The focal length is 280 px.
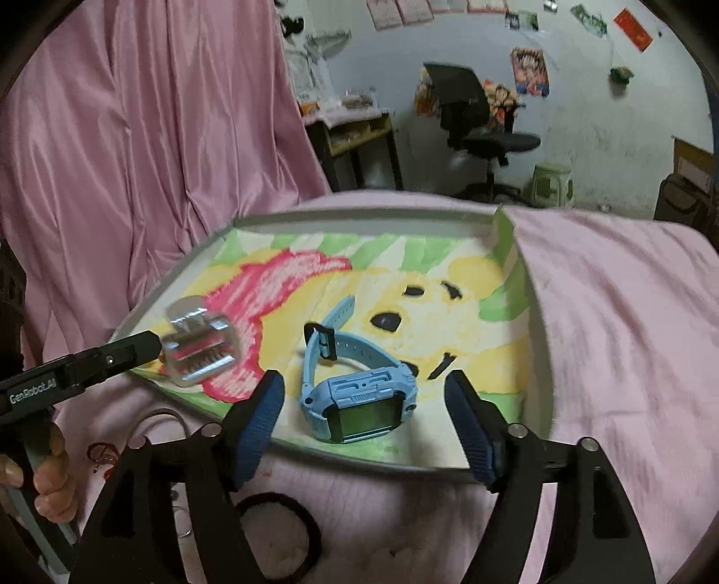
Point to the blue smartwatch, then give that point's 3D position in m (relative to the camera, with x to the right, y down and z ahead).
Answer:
(360, 395), at (0.000, 0.039, 0.110)

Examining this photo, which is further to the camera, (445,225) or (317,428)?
(445,225)

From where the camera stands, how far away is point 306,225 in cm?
32.5

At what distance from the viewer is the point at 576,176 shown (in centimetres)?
136.9

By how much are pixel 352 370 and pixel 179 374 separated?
0.395ft

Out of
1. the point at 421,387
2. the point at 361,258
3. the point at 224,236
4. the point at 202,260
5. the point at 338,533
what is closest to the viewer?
the point at 338,533

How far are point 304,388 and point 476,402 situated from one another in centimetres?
7.6

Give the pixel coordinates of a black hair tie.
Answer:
(279,535)

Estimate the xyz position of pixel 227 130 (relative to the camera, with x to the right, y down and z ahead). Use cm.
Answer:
(-43.9, -56.3, 69.7)

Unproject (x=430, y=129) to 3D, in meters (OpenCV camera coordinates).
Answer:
(0.472, -1.187, 1.580)

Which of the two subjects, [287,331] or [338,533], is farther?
[287,331]

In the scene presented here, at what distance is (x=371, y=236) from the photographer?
0.300 meters

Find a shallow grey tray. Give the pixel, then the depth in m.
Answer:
(360, 216), 0.304 m

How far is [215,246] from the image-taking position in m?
0.323

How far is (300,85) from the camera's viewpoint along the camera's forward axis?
1.221 m

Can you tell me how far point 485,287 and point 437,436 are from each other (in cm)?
13.2

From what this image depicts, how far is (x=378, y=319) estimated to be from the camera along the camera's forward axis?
202mm

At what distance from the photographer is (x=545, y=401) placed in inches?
4.42

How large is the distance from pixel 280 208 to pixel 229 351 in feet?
2.344

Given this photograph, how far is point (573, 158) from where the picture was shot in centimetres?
130.3
